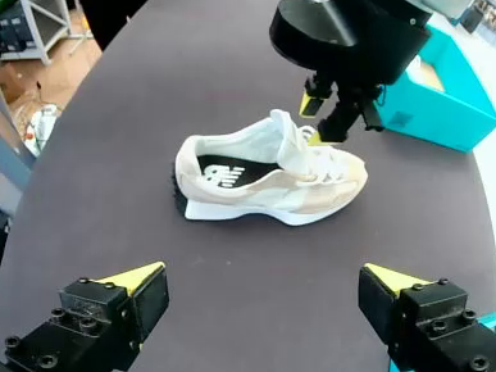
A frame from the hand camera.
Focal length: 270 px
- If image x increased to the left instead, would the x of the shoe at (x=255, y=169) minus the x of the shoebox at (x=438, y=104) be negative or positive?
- positive
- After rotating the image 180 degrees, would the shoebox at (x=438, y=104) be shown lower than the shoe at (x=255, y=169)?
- yes
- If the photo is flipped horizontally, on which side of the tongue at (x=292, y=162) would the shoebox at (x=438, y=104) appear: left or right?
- left
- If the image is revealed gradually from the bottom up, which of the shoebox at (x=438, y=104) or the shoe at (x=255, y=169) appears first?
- the shoe
